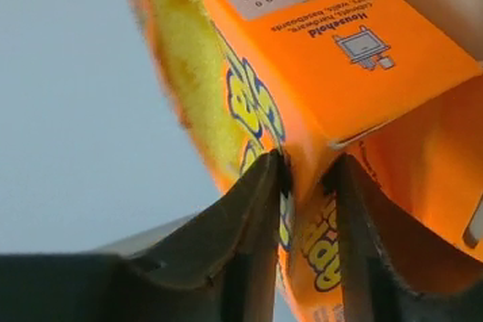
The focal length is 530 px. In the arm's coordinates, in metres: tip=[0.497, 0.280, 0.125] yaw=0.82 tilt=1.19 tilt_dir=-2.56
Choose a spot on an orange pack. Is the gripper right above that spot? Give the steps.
Orange pack: at (303, 30)
Going straight down, the gripper lands at: (442, 130)
Error right in the image ≈ -0.003 m
Error up in the image ≈ 0.043 m
Image right, in the arm's axes = (cos(yaw), sin(yaw)) = (cos(0.82), sin(0.82)) = (0.682, 0.731)
Image up, in the arm's axes = (-sin(yaw), cos(yaw)) = (-0.731, 0.682)
Move = error right * image right + error up * image up = -0.003 * (0.682, 0.731) + 0.043 * (-0.731, 0.682) = (-0.033, 0.027) m
New position = tip + move = (0.497, 0.280) + (-0.033, 0.027) = (0.464, 0.307) m
Length of the move = sqrt((-0.033)^2 + 0.027^2) = 0.043 m
Lined up (within 0.02 m)? 0.043 >= 0.02, so no
